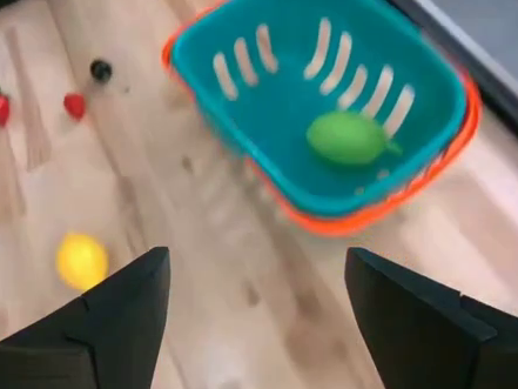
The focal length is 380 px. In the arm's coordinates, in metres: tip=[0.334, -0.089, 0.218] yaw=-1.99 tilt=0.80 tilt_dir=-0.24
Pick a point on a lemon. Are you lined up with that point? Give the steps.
Lemon: at (81, 256)
Going straight down, the gripper lands at: (295, 333)
Offset right in the image ≈ -0.176 m
Offset up in the image ≈ 0.060 m
Image right, in the arm's axes = (cos(yaw), sin(yaw)) = (cos(-1.99), sin(-1.99)) = (-0.407, -0.913)
Image up, in the arm's axes = (-sin(yaw), cos(yaw)) = (0.913, -0.407)
Move = offset right × image right + offset up × image up = -0.176 × (-0.407, -0.913) + 0.060 × (0.913, -0.407) = (0.126, 0.136) m
New position = tip + move = (0.334, -0.089) + (0.126, 0.136) = (0.460, 0.047) m
Length of the move = √(0.126² + 0.136²) = 0.185 m
Lined up (within 0.02 m)? 0.185 ≥ 0.02, so no
